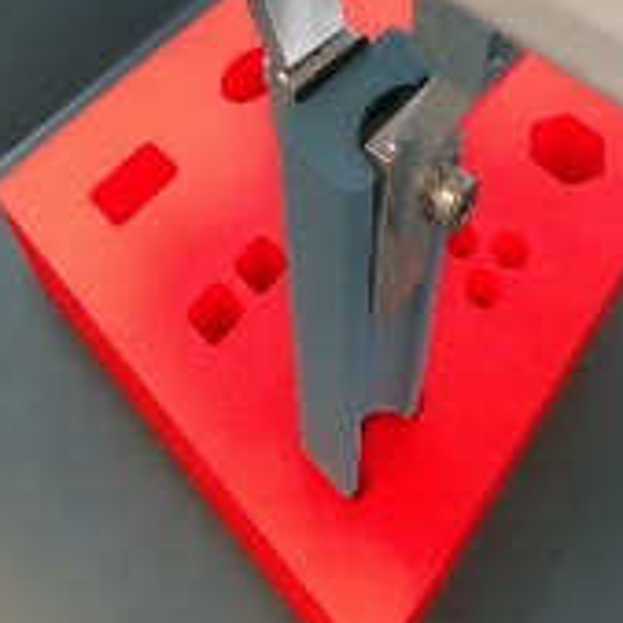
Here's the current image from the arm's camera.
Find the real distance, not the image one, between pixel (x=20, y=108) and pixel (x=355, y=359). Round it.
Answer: 0.29 m
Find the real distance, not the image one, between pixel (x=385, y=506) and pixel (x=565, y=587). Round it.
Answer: 0.09 m
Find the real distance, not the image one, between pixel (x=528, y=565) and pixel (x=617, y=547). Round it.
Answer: 0.04 m
